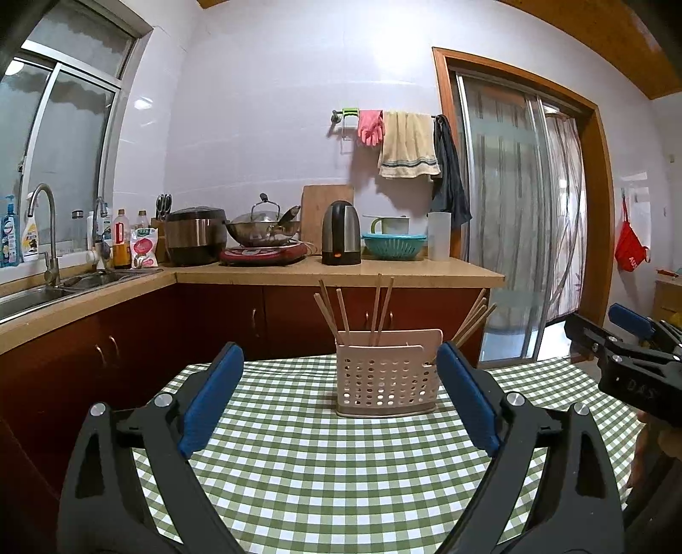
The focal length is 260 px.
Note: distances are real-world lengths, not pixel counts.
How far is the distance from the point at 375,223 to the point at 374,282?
0.418 m

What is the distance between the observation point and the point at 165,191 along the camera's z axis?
135.9 centimetres

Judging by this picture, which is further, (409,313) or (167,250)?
(167,250)

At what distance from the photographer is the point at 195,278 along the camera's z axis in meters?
0.818

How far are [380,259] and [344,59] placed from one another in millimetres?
1214

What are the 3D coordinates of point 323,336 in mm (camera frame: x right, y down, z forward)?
(-53, 195, 826)

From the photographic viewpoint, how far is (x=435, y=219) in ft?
3.513

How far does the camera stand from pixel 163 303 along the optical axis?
2.488ft

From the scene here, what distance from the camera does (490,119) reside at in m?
1.375

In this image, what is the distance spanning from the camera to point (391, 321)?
2.629 feet

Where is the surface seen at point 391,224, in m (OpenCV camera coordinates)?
(0.225, -0.222, 1.117)

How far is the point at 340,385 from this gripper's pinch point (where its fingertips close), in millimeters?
319

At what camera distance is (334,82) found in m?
1.194

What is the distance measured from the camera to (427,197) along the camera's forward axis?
1268 millimetres

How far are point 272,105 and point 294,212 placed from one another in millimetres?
910

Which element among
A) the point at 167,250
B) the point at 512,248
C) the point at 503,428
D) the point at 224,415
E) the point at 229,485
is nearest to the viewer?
the point at 503,428

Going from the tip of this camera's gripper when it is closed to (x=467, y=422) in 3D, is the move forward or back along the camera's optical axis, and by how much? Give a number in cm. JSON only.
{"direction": "back", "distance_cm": 5.0}

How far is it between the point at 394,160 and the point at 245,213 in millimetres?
830

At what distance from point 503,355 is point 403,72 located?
2.004m

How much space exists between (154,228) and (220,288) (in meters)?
0.582

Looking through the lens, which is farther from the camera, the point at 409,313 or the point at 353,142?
the point at 353,142

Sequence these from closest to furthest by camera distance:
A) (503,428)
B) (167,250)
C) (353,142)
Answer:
1. (503,428)
2. (167,250)
3. (353,142)

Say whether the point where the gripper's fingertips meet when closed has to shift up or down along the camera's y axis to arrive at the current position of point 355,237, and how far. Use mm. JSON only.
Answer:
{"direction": "up", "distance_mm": 175}

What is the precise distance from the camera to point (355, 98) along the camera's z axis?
120.4 cm

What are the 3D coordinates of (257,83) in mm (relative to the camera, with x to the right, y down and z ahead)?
(-498, -1155, 1217)

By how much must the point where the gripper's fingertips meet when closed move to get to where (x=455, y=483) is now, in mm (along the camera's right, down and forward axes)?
(158, 249, 115)
